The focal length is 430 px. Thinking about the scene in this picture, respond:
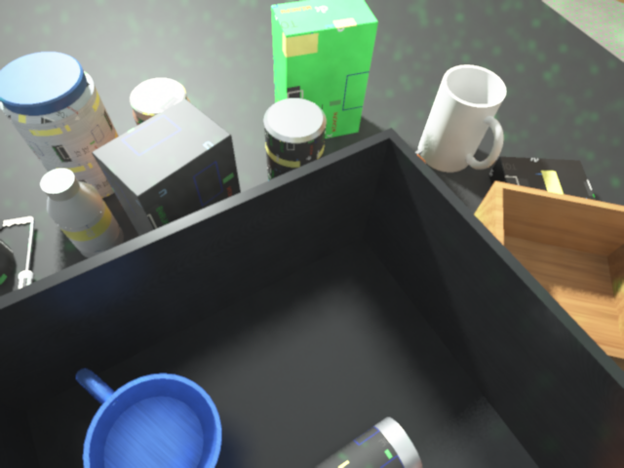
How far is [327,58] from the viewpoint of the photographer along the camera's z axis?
1.600ft

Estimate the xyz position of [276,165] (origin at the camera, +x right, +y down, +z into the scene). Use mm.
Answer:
(-39, -76, 472)

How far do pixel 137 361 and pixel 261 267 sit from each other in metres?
0.15

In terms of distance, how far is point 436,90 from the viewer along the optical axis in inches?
26.14

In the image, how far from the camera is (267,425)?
0.40 metres

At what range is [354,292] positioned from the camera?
47.4 cm

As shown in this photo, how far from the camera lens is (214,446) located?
295 millimetres

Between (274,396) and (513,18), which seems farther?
(513,18)

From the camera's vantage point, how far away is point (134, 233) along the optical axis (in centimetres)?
50.5

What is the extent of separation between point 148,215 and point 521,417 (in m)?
0.37

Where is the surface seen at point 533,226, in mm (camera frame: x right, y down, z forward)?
(259, -9, 496)

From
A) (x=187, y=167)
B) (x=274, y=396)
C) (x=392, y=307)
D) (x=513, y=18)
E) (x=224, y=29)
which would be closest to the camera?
(x=187, y=167)

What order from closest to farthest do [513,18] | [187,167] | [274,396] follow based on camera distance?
[187,167] < [274,396] < [513,18]

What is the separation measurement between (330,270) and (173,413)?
0.708ft

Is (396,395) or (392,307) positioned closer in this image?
(396,395)

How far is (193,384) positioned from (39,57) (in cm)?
37.3

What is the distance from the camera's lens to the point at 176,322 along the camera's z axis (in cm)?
42.2

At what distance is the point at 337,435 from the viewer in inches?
15.59

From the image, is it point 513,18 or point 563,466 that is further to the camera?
point 513,18

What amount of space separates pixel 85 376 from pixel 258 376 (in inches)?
6.57

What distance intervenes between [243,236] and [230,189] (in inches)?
2.86

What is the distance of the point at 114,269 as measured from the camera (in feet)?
1.00

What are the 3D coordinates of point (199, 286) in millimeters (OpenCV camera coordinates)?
(-103, 48, 391)
